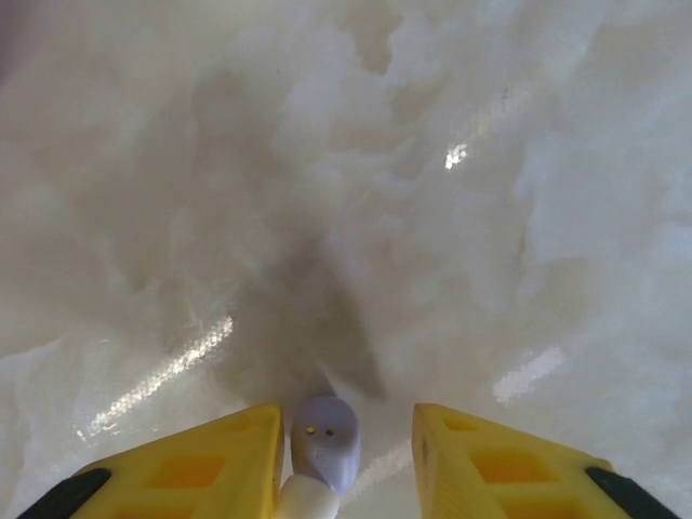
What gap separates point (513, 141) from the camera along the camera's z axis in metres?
0.085

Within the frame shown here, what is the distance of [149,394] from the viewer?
0.331ft

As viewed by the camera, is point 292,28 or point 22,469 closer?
point 292,28

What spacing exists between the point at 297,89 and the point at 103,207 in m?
0.050

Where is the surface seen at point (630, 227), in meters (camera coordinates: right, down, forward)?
(0.059, -0.008, 0.087)

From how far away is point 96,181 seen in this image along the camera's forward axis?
92 mm

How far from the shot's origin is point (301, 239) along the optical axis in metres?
0.092

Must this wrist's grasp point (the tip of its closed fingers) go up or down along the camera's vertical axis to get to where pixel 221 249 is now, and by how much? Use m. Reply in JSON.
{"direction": "up", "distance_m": 0.039}

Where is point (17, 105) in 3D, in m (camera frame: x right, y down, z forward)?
(-0.070, -0.034, 0.089)

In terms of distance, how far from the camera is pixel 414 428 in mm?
91

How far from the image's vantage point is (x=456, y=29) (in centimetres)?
8.2

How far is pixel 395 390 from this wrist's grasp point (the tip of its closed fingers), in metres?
0.013

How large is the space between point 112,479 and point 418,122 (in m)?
0.081

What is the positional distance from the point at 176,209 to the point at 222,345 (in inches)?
1.27

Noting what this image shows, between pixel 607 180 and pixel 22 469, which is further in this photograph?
pixel 22 469

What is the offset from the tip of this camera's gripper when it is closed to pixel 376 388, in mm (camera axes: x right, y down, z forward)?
(6, -7, 4)

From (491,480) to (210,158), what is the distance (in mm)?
81

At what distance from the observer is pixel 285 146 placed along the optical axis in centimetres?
8.8

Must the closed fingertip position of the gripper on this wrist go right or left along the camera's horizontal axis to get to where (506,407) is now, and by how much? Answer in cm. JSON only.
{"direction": "right", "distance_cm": 3.6}

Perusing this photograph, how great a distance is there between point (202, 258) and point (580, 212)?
0.265ft

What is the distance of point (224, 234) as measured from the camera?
9.2cm

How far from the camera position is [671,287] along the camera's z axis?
8.9cm

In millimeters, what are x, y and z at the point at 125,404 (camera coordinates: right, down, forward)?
(-53, 34, 102)
